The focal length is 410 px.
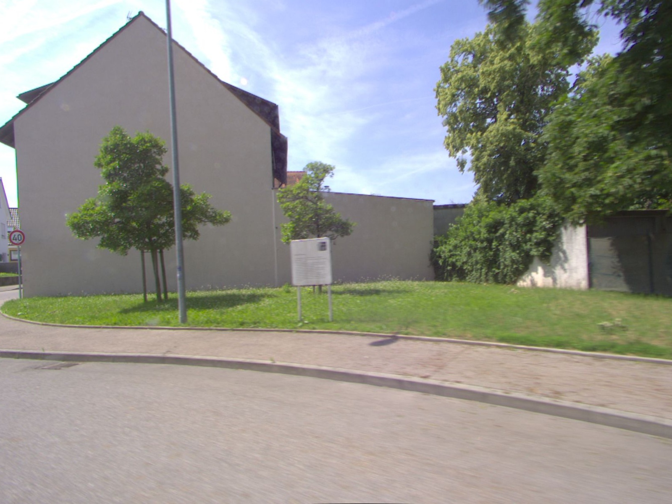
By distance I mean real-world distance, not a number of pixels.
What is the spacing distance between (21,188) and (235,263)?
890 cm

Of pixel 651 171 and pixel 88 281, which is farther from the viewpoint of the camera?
pixel 88 281

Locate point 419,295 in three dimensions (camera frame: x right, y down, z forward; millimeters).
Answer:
(2387, 1198, 11551)

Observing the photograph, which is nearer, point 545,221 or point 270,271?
point 545,221

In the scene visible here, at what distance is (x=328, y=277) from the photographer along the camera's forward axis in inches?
332

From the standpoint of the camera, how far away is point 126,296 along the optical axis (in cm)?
1521

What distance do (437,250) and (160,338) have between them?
1410 centimetres

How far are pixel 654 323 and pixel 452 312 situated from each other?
10.9 ft

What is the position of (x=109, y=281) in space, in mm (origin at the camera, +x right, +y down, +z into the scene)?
(-9512, 1187, 17990)

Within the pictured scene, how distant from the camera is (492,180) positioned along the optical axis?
25.2m

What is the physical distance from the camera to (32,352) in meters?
7.55

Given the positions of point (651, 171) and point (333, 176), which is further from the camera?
point (333, 176)

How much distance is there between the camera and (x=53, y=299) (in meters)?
14.9

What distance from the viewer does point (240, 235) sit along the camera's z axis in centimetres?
1866

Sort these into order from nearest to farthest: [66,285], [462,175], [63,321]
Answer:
[63,321], [66,285], [462,175]

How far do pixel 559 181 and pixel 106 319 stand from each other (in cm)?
1149

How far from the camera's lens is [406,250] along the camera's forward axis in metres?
20.3

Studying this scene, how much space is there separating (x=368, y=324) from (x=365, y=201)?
1241 centimetres

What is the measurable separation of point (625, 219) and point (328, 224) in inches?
360

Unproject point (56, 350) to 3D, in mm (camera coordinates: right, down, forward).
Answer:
(-4845, 1656, 7438)

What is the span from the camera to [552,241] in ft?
41.5

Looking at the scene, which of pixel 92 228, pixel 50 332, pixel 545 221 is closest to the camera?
pixel 50 332

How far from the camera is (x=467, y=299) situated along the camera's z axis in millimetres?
10009
